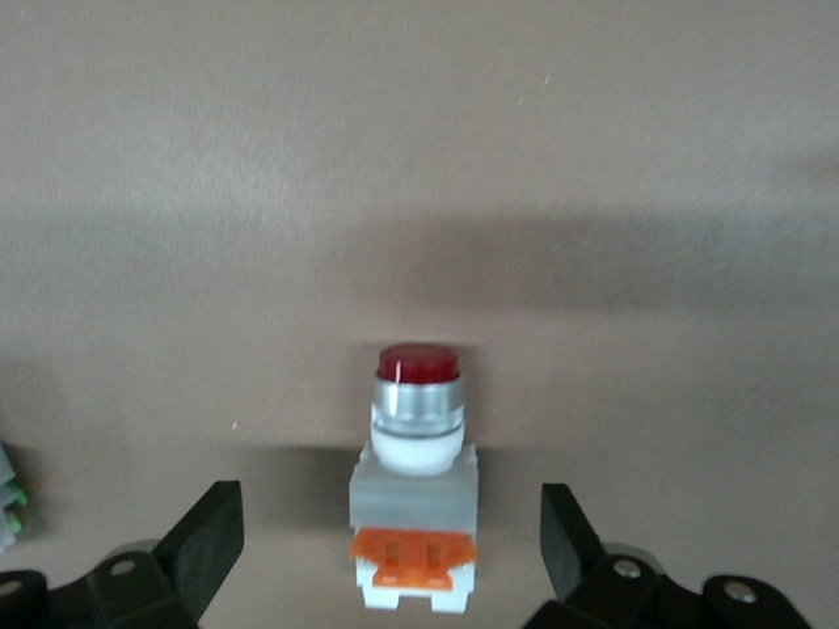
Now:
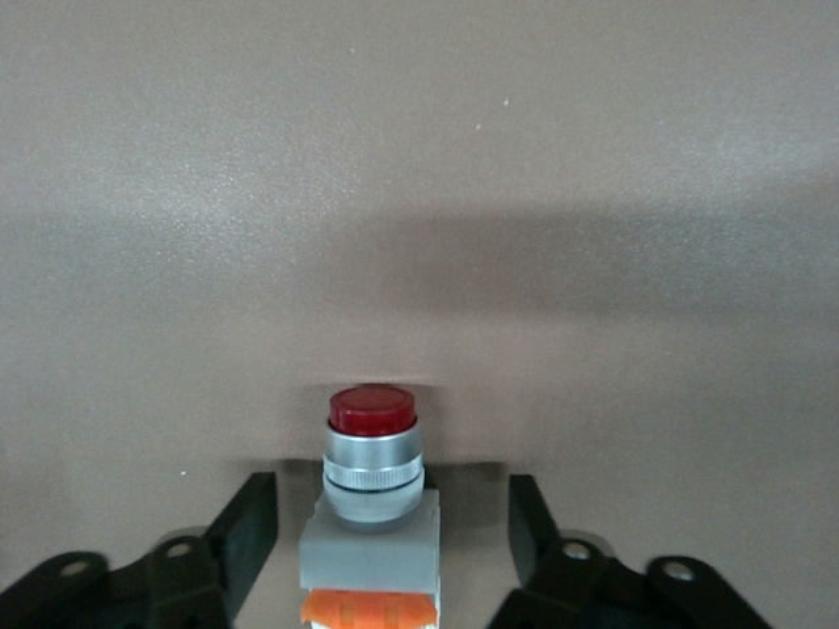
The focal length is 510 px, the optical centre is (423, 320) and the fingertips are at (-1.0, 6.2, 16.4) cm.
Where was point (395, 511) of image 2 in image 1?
[439, 457]
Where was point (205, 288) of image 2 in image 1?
[242, 278]
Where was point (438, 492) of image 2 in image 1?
[476, 448]
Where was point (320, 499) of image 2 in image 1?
[366, 449]
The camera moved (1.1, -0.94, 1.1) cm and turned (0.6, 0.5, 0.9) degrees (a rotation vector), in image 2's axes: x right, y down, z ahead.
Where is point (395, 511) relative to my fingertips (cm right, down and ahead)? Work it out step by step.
Match in image 1: (439, 457)
Lens distortion: small
With the camera's turn undone = (439, 457) rotated by (-0.6, -0.5, -0.9) degrees = (437, 462)
Disparity in y = 462 - 511 = -49 px
Pixels from centre = 462 - 320 = 142 px
Depth = (focal length · move down - pixels from centre · move ahead) / disparity = (510 · (-0.94) - 142 · 1.1) / (-49) = (-479.4 - 156.2) / (-49) = -635.6 / (-49) = 13.0 cm
Right of the camera = (x - centre x) · depth / focal length = (395 - 423) · 13.0 / 510 = -0.7 cm
Down from the camera = (y - centre y) · depth / focal length = (511 - 320) · 13.0 / 510 = 4.9 cm
From the fingertips = (right, down, depth) - fingertips = (-0.7, 4.9, 13.0) - (-1.0, 6.2, 16.4) = (0.3, -1.3, -3.4) cm
Would the fingertips close on that exact spot? maybe
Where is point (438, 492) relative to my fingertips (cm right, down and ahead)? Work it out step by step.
Match in image 1: (476, 448)
Lens distortion: small
With the camera's turn undone = (476, 448) rotated by (-0.6, -0.5, -0.9) degrees = (474, 453)
Disparity in y = 453 - 492 = -39 px
Pixels from centre = 453 - 320 = 133 px
Depth = (focal length · move down - pixels from centre · move ahead) / disparity = (510 · (-0.94) - 133 · 1.1) / (-39) = (-479.4 - 146.3) / (-39) = -625.7 / (-39) = 16.0 cm
Right of the camera = (x - centre x) · depth / focal length = (438 - 423) · 16.0 / 510 = 0.5 cm
Down from the camera = (y - centre y) · depth / focal length = (492 - 320) · 16.0 / 510 = 5.4 cm
From the fingertips = (right, down, depth) - fingertips = (0.5, 5.4, 16.0) - (-1.0, 6.2, 16.4) = (1.5, -0.8, -0.4) cm
Would the fingertips close on that exact spot? yes
